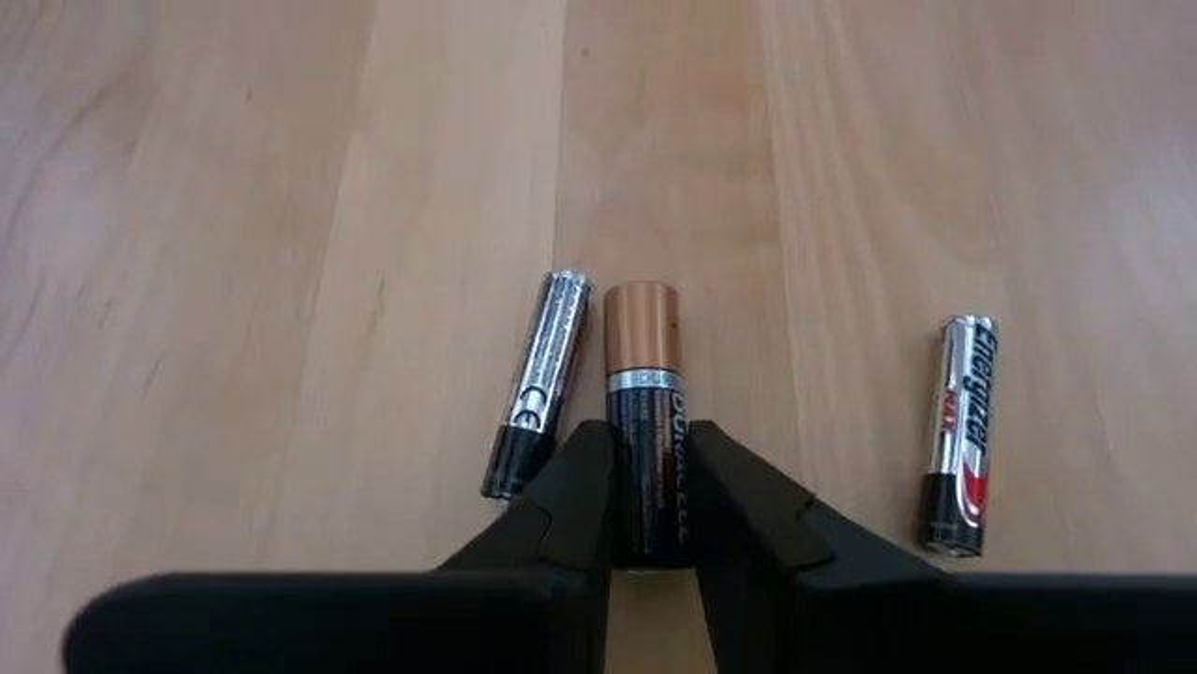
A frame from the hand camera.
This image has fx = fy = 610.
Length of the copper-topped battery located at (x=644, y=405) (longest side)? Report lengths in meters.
0.045 m
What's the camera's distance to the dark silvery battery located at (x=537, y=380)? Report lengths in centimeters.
9.8 cm
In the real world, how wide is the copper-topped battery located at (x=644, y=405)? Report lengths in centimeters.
1.2 cm
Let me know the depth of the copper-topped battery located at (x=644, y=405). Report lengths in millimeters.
96 mm
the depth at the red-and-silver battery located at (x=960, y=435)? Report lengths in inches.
3.8 in
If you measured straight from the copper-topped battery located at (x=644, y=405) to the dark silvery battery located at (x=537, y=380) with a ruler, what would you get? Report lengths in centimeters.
1.8 cm
